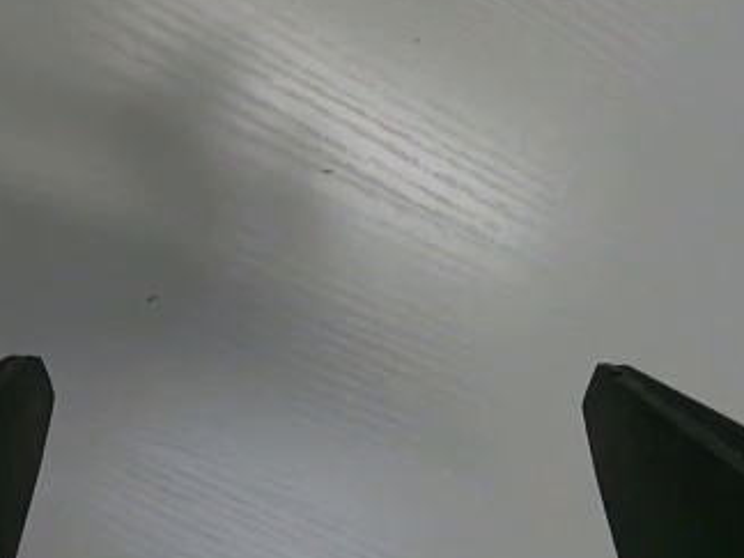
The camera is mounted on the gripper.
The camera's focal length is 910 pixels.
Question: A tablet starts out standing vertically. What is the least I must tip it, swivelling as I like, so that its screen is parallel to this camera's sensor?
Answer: 73°

